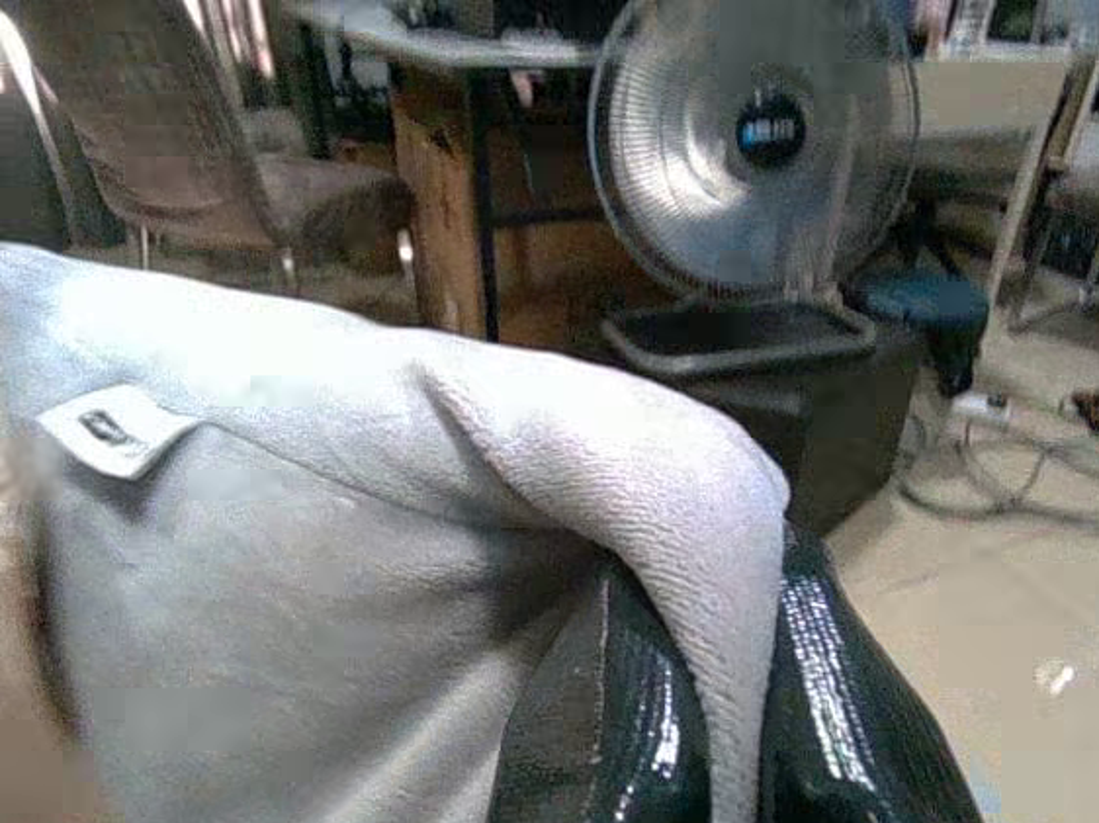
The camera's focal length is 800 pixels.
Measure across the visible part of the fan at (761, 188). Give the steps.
Physical size ≈ 41.6 cm
Edges: (599, 188), (906, 188)
Size in the image = 906 - 599 = 307 px
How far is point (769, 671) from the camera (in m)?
0.064
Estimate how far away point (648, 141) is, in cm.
98.3
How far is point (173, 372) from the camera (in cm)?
14.8
